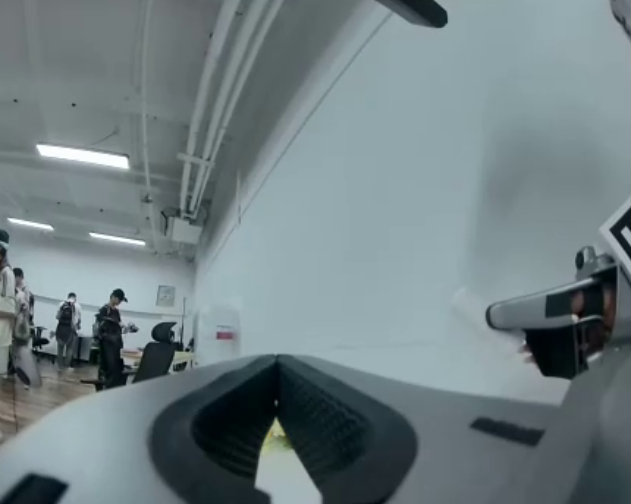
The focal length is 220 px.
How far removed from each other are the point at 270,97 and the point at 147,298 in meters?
4.56

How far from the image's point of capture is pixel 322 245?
0.84m

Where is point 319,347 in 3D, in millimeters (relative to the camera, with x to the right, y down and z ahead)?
(20, 343, 760)

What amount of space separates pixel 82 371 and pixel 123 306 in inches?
67.06

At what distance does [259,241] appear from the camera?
144.8cm

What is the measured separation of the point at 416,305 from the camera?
0.50 m

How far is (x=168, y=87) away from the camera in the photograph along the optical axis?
1.72m

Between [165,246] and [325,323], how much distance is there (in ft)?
15.47

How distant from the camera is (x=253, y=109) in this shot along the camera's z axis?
84.88 inches

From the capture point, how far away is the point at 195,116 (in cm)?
144.5

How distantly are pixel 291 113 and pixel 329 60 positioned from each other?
0.42 metres

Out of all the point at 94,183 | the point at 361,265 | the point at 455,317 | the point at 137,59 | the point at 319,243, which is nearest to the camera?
the point at 455,317

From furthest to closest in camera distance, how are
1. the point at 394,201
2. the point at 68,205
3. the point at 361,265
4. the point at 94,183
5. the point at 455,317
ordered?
the point at 68,205, the point at 94,183, the point at 361,265, the point at 394,201, the point at 455,317

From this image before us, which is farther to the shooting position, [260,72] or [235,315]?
[260,72]

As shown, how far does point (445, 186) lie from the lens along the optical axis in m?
0.48

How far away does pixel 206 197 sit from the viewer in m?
3.57

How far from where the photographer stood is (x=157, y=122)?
205.0cm

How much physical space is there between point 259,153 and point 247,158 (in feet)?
1.20

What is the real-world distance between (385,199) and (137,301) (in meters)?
5.12

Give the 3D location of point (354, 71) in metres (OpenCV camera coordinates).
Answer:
(0.193, -0.752, 0.779)

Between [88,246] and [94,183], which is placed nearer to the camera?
[94,183]

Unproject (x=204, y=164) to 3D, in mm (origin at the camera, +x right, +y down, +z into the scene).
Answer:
(-1090, -894, 1938)

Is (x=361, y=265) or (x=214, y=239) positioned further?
(x=214, y=239)
